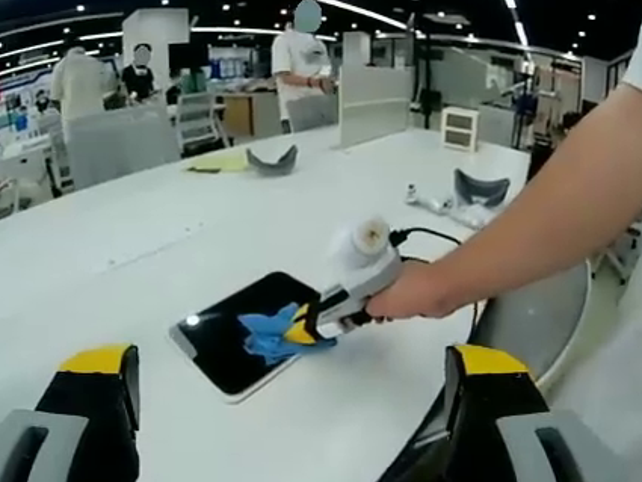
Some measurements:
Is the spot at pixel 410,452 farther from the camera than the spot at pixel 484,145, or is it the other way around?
the spot at pixel 484,145
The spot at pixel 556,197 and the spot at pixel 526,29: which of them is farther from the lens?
the spot at pixel 526,29
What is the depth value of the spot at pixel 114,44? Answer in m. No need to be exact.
about 4.6 meters
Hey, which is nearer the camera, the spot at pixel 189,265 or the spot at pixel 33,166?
the spot at pixel 189,265
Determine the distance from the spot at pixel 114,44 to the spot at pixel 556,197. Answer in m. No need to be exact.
about 7.3 meters
